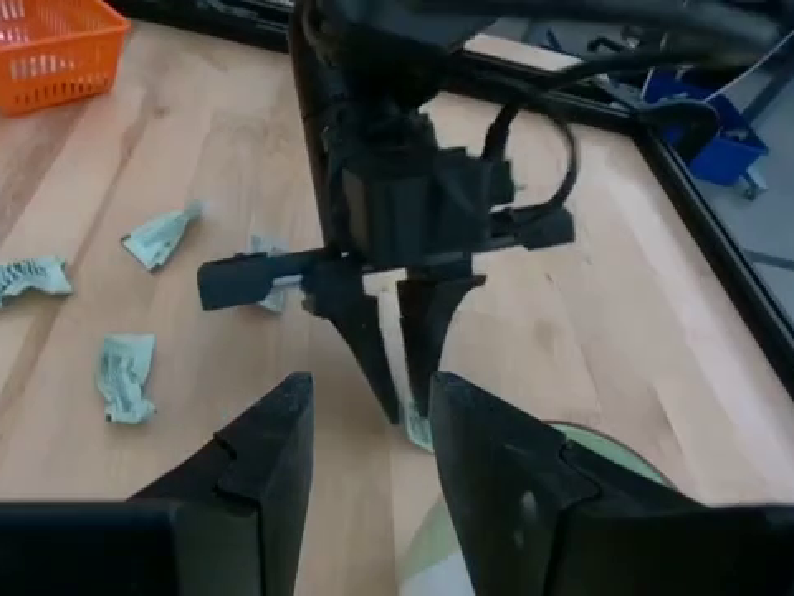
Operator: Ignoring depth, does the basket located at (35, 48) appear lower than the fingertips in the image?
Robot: No.
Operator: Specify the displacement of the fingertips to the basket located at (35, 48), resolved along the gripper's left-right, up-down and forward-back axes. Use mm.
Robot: To get to the basket located at (35, 48): 205 millimetres left, 91 millimetres up and 302 millimetres forward.
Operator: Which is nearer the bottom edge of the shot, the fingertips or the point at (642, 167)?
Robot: The fingertips are closer to the bottom edge than the point at (642, 167).
